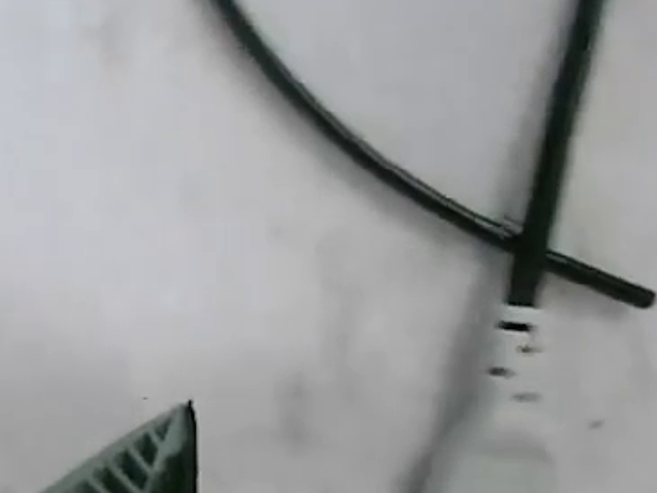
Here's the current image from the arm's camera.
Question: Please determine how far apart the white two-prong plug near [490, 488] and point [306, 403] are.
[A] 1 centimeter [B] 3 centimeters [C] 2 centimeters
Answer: B

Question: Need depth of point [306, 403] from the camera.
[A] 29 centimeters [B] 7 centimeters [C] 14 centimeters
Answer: C

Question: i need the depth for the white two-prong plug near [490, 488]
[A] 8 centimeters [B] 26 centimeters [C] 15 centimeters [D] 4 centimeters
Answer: C

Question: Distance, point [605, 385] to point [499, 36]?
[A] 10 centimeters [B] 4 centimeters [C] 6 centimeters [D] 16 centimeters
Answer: C

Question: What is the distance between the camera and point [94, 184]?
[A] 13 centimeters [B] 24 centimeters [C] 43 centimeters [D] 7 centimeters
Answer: A

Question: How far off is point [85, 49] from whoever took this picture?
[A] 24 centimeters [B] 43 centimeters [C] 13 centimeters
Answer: C

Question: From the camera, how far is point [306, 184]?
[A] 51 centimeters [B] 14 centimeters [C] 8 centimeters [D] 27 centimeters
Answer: B

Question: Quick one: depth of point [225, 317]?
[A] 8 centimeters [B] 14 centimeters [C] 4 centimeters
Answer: B

